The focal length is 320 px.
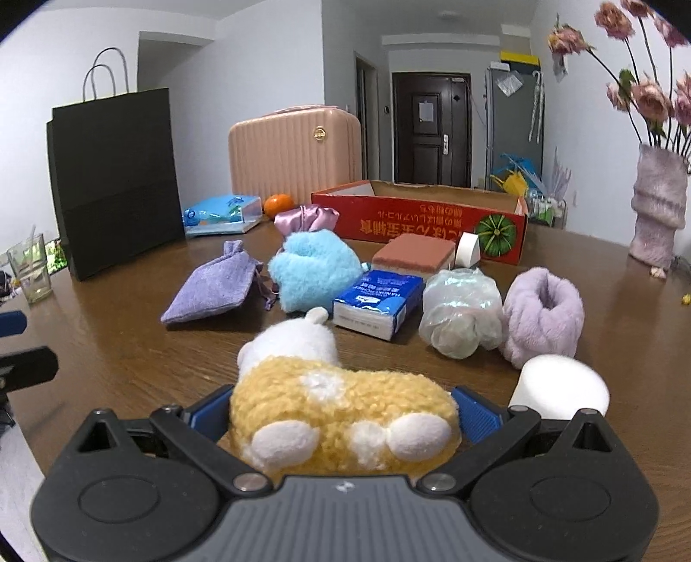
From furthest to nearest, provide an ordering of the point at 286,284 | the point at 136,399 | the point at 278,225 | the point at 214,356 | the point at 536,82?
the point at 536,82
the point at 278,225
the point at 286,284
the point at 214,356
the point at 136,399

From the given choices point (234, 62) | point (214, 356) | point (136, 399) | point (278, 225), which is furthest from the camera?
point (234, 62)

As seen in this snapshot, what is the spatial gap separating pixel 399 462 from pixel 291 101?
3206 millimetres

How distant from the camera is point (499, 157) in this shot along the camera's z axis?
2.459m

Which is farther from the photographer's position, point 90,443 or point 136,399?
point 136,399

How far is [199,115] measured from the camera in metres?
2.902

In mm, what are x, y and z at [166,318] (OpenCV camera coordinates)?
(-168, 6, 266)

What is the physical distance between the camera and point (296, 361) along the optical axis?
0.134 m

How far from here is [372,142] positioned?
3.724 m

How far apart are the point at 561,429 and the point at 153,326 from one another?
0.329m

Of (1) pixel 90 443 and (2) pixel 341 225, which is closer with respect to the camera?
(1) pixel 90 443

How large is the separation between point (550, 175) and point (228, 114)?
10.372 ft

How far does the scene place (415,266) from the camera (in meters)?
0.307

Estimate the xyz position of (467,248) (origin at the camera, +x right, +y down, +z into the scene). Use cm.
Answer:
(14.9, -7.9, 37.3)

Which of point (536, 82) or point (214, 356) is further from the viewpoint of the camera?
point (536, 82)

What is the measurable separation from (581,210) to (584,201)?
61 millimetres

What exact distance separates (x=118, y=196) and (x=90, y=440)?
22.56 inches

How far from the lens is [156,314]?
30.0 centimetres

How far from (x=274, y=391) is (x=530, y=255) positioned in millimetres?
451

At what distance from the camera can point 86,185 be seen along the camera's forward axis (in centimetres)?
38.3

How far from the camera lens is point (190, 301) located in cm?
26.5

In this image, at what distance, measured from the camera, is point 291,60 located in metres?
2.306

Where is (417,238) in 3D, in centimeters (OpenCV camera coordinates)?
(8.6, -8.9, 37.6)
